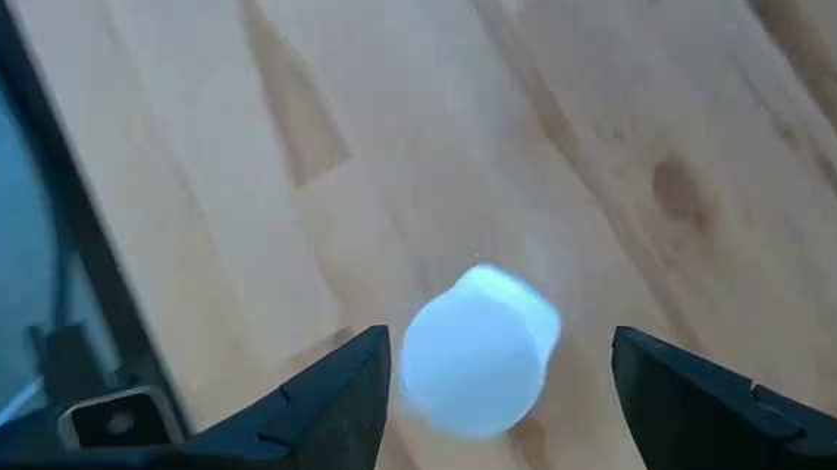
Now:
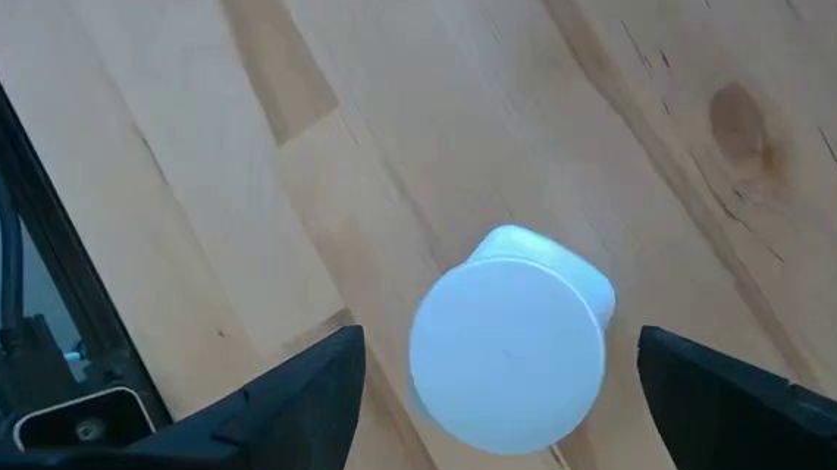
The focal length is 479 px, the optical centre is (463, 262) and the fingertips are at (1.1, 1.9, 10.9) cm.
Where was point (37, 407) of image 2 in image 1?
[79, 400]
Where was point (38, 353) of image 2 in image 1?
[80, 354]
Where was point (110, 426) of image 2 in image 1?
[137, 421]
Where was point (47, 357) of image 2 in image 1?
[87, 358]
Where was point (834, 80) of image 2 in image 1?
[751, 160]
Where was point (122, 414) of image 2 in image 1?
[146, 412]
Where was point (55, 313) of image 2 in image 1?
[93, 320]
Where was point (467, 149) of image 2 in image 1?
[453, 198]
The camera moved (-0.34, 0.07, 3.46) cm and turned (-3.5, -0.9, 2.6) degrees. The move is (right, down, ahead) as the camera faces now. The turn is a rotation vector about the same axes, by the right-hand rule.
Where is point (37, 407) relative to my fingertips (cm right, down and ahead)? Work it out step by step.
In image 1: (79, 400)
Lens distortion: small
Without the rotation = (79, 400) rotated by (3.5, 0.9, -2.6) degrees = (103, 384)
Parallax in x = 103 − 37 = 66 px
Pixels from centre = 103 − 463 = -360 px
Depth = (focal length × move right − pixels from centre × move ahead) / parallax = (479 × (-0.34) − (-360) × 3.46) / 66 = (-162.86 − (-1245.6)) / 66 = 1082.74 / 66 = 16.4 cm
Right of the camera ≈ -14.8 cm
Down from the camera ≈ 5.1 cm
From the fingertips = (right, down, depth) − fingertips = (-14.8, 5.1, 16.4) − (1.1, 1.9, 10.9) = (-15.9, 3.2, 5.5) cm
Is that point where the fingertips would close? no
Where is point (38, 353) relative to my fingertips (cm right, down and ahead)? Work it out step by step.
In image 1: (80, 354)
Lens distortion: small
Without the rotation = (80, 354) rotated by (3.5, 0.9, -2.6) degrees = (100, 340)
Parallax in x = 100 − 38 = 62 px
Pixels from centre = 100 − 463 = -363 px
Depth = (focal length × move right − pixels from centre × move ahead) / parallax = (479 × (-0.34) − (-363) × 3.46) / 62 = (-162.86 − (-1255.98)) / 62 = 1093.12 / 62 = 17.6 cm
Right of the camera ≈ -15.8 cm
Down from the camera ≈ 3.4 cm
From the fingertips = (right, down, depth) − fingertips = (-15.8, 3.4, 17.6) − (1.1, 1.9, 10.9) = (-16.9, 1.5, 6.7) cm
Is that point where the fingertips would close? no
